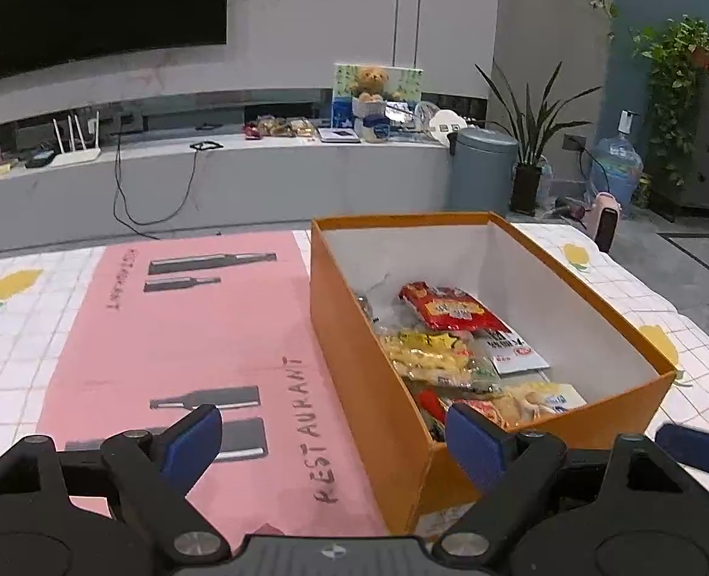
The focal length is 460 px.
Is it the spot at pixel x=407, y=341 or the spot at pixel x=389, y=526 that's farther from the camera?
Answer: The spot at pixel x=407, y=341
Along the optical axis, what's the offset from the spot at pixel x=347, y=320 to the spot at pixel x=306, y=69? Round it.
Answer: 1.34 meters
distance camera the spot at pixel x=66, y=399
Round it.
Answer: 0.35 meters
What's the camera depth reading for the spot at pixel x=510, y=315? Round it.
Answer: 0.48 meters
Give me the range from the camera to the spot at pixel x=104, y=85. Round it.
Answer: 1.47 meters
